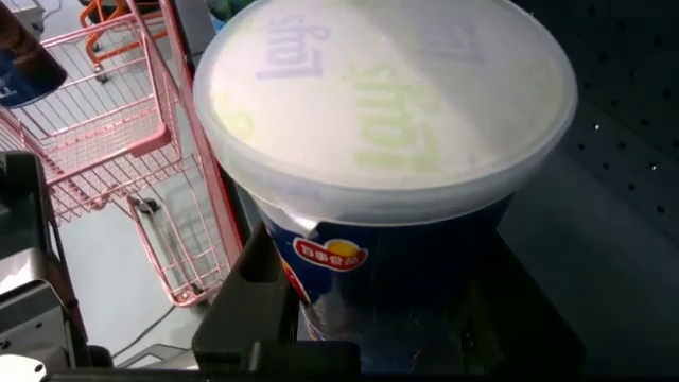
Report the depth value at pixel x=232, y=214. Measure in cm. Spell it out. thirty-one centimetres
More than 40 centimetres between the camera and pixel x=620, y=331? Return a boolean. false
What's the depth of pixel x=21, y=85 in this frame, in cm? Spell it out. thirty-five centimetres
distance camera pixel x=111, y=218
Measure in cm. Spell it out. one hundred forty-nine centimetres
How far is it from pixel x=659, y=304 over to pixel x=232, y=214, in cm? Spell it out. thirty-two centimetres
So how far away from us is pixel x=595, y=36 in this picture, in cm? Spell it out. twenty-five centimetres
Determine whether pixel x=659, y=304 is positioned farther from the camera than pixel x=24, y=169. Return a boolean. false
What is the distance between pixel x=21, y=85 and pixel x=620, y=331, measured point to point, in cm? Spell it out. fifty-five centimetres
